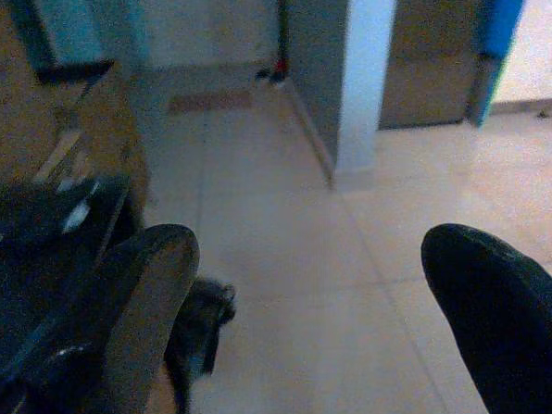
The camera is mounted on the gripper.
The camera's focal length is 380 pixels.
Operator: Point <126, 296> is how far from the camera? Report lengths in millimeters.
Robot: 67 millimeters
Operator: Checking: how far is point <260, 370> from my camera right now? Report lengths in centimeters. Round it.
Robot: 86 centimeters
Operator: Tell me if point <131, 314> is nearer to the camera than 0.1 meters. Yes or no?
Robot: yes
